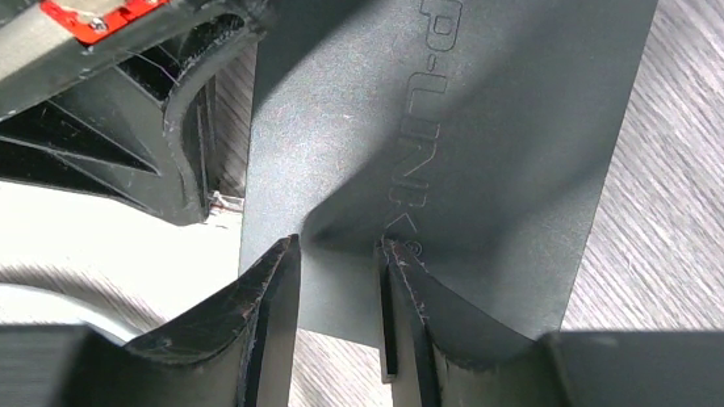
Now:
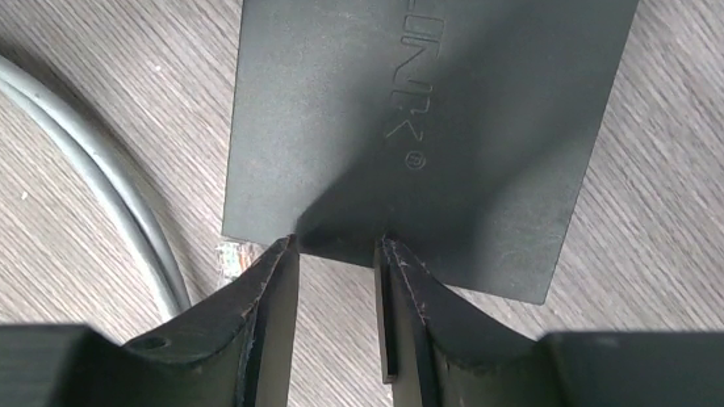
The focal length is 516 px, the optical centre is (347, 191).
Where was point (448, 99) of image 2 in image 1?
[443, 196]
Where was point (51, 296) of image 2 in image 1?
hidden
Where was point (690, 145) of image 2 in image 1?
[692, 232]
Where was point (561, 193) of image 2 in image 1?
[554, 287]
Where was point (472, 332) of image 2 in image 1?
on the gripper
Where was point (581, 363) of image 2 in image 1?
on the gripper
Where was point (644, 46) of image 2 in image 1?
[642, 137]
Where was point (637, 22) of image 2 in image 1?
[635, 115]
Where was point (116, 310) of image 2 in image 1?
hidden
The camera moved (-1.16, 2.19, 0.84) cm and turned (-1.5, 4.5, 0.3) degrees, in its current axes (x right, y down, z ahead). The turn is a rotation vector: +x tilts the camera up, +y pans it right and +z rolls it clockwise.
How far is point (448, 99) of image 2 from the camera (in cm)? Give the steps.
In image 1: (443, 196)
Lens distortion: small
With the camera's turn undone = (443, 196) rotated by (1.5, -4.5, -0.3) degrees = (402, 182)
Parallax in y = 182 - 99 = 83 px
Pixels from centre = 182 - 191 = -9 px
Depth = (focal length * move down - pixels from centre * move ahead) / parallax = (516 * 2.19 - (-9) * 0.84) / 83 = (1130.04 - (-7.56)) / 83 = 1137.6 / 83 = 13.7 cm
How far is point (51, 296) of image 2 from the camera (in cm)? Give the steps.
In image 1: hidden, so can't triangulate
Depth by eye ≈ 21.0 cm
